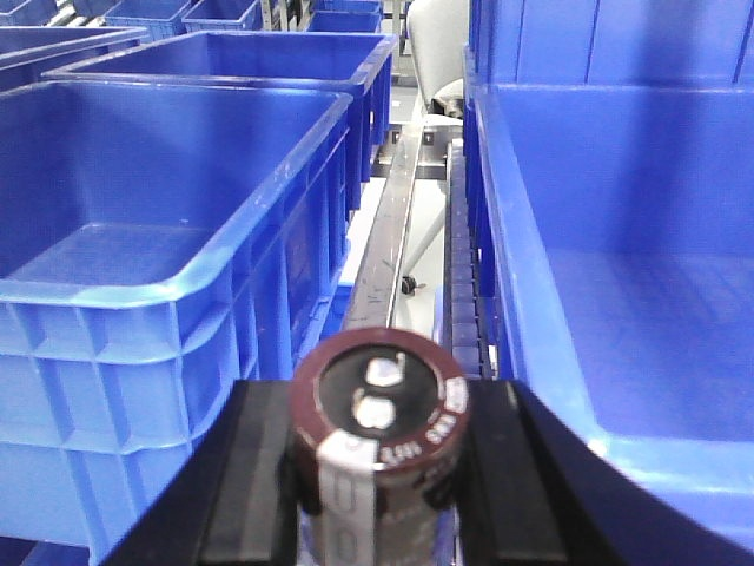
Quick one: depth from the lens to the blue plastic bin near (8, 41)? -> 38.0 inches
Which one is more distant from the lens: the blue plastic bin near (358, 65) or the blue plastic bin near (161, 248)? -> the blue plastic bin near (358, 65)
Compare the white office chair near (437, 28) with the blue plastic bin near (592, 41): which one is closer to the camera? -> the blue plastic bin
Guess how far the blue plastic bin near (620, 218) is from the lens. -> 22.5 inches
